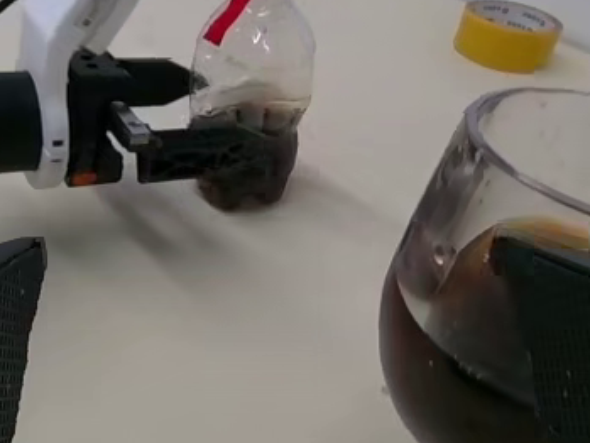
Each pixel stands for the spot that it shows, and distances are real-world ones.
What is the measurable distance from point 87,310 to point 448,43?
1.590 feet

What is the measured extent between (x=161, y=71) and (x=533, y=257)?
27.4cm

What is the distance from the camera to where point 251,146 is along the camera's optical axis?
0.348 metres

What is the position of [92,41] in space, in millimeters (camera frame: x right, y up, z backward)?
(-90, 80, -284)

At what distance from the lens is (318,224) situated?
0.389 m

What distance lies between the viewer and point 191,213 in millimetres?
376

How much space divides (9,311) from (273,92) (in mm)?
274

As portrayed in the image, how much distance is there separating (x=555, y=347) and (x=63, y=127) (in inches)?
9.73

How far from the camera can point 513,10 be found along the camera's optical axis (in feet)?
2.114

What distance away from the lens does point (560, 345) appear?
0.304 ft

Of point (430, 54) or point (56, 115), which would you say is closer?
point (56, 115)

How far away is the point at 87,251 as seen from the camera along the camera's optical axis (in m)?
0.332

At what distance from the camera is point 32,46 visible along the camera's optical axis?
0.279 m

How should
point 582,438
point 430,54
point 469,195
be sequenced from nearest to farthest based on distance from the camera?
point 582,438
point 469,195
point 430,54

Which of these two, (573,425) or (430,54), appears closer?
(573,425)

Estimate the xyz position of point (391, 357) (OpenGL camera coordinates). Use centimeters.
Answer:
(2.3, -3.3, -17.0)

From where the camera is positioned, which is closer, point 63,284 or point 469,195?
point 469,195

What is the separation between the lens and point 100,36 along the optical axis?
285mm

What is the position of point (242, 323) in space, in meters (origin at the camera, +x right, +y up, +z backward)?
(-0.025, -0.048, -0.316)

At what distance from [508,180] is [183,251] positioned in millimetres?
233

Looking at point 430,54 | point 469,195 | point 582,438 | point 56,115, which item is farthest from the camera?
point 430,54

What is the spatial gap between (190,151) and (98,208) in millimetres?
77

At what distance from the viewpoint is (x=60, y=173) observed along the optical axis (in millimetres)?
304
